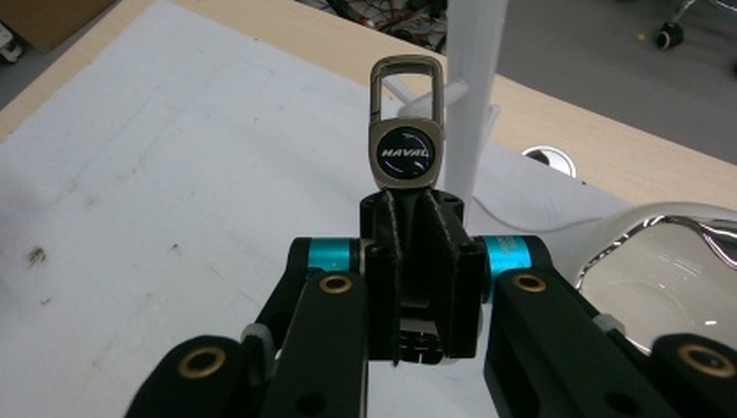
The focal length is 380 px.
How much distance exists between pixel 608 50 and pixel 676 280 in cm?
116.4

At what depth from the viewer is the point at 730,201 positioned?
1.023ft

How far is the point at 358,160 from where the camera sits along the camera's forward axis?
36.4 cm

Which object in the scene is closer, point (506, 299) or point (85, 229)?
point (506, 299)

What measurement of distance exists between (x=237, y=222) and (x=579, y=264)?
0.291 m

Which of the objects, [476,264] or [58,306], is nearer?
[476,264]

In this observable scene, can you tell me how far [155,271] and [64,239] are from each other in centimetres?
12.2

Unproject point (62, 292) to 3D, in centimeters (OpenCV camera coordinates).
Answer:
(-29.9, 8.2, 37.0)

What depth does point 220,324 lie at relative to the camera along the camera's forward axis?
0.333m

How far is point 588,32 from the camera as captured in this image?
119.1 centimetres

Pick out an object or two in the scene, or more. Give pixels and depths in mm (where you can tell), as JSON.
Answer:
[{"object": "glossy white dish", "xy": [672, 253], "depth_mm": 248}, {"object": "keychain", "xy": [404, 148]}]

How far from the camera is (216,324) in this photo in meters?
0.334

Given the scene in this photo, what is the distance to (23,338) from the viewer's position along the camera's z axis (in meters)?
0.358

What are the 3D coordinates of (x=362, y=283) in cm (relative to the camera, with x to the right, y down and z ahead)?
(-0.1, 1.4, 7.1)

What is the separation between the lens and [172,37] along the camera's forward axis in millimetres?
493

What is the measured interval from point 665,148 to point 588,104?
878 mm

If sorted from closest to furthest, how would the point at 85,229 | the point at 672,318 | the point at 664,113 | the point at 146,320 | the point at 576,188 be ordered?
the point at 672,318
the point at 576,188
the point at 146,320
the point at 85,229
the point at 664,113

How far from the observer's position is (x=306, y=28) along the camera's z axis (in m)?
0.454
